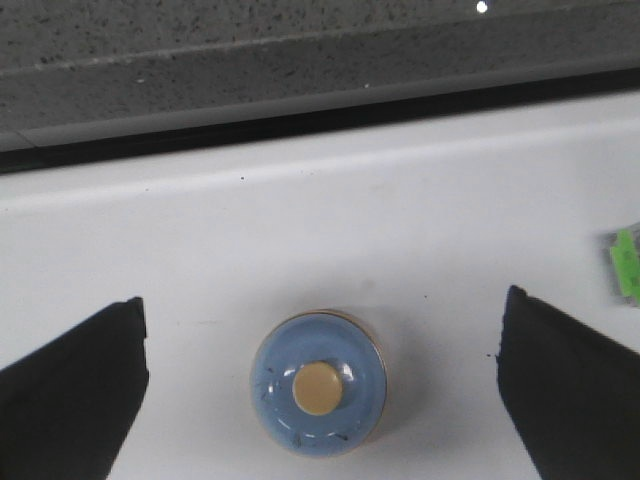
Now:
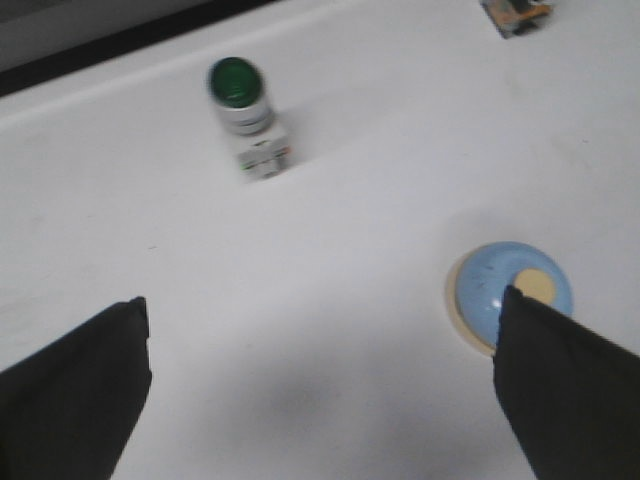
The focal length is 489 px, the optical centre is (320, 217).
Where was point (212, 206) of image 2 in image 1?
hidden
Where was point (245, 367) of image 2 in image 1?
out of view
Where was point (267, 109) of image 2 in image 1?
out of view
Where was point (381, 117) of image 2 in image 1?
out of view
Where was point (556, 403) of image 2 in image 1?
on the gripper
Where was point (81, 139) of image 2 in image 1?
[421, 202]
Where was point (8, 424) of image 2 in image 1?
on the gripper
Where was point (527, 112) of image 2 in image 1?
out of view
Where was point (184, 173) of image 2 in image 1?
[532, 274]
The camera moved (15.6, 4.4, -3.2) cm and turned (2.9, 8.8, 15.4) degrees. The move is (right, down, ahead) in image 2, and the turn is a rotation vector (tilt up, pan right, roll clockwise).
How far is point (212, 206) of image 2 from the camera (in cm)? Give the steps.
Match in image 1: hidden, so can't triangulate
Estimated depth ≈ 28.9 cm
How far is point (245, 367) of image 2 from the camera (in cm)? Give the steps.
Match in image 1: out of view, so can't triangulate
Estimated depth ≈ 26.1 cm
